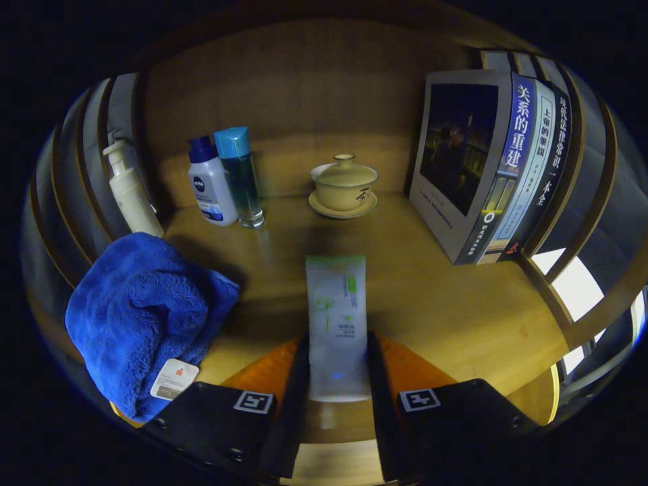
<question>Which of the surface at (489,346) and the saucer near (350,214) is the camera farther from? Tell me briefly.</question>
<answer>Farther: the saucer near (350,214)</answer>
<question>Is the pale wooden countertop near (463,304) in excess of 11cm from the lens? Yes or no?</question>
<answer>yes</answer>
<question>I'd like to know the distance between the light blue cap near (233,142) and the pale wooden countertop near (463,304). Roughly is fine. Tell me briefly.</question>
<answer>About 32cm.</answer>
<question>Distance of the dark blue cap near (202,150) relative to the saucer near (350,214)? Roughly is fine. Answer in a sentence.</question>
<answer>I'd say 22cm.</answer>
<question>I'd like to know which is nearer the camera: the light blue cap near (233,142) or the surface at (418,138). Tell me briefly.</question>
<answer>The light blue cap near (233,142), it seems.</answer>
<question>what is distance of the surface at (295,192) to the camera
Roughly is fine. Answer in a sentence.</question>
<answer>I'd estimate 35cm.</answer>
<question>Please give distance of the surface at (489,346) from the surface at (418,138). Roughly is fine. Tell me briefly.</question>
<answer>Just about 33cm.</answer>
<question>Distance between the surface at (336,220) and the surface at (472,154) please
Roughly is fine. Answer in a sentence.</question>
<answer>That's roughly 20cm.</answer>
